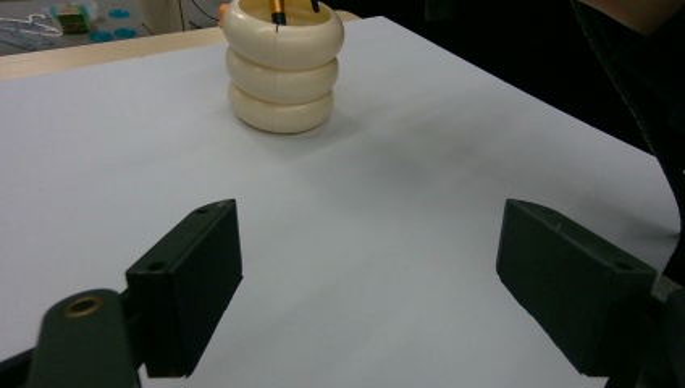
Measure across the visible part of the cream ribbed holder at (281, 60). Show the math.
Real span ~ 9.8 cm
Opposite edges: (226, 67), (338, 67)
Span in pixels = 338 - 226 = 112 px
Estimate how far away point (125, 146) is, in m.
0.293
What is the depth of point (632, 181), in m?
0.372
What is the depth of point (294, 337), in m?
0.204
